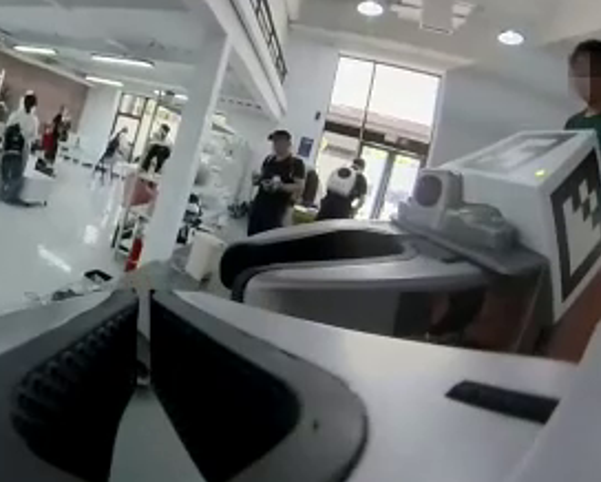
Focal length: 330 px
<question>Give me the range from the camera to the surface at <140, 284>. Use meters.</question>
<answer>around 2.61 m</answer>
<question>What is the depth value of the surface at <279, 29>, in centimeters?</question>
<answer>around 651 cm</answer>
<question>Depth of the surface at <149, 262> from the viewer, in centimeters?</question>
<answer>around 315 cm</answer>
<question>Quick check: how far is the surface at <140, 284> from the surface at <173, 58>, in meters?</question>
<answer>around 3.44 m</answer>
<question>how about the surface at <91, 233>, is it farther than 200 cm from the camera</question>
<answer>yep</answer>
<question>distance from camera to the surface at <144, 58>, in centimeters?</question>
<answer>around 407 cm</answer>
